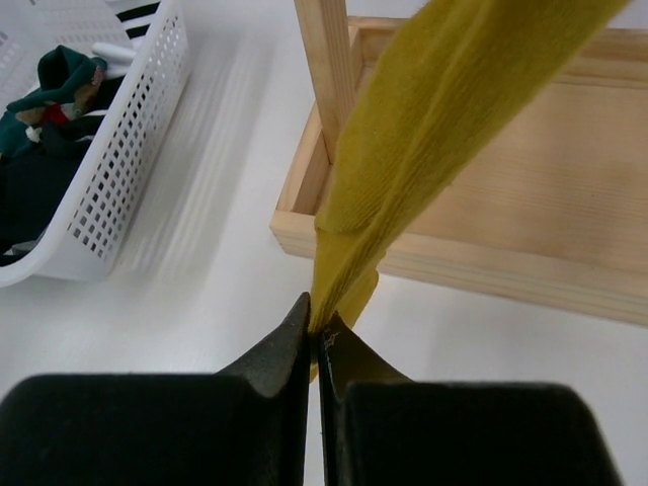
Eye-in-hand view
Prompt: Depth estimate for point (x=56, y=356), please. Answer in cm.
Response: 33.4 cm

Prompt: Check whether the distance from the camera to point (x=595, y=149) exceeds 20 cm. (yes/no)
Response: Yes

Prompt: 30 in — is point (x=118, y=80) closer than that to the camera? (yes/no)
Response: Yes

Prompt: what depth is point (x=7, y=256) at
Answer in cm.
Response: 33.0 cm

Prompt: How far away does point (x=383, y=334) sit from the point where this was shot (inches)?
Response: 11.8 in

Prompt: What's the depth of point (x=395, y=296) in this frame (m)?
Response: 0.311 m

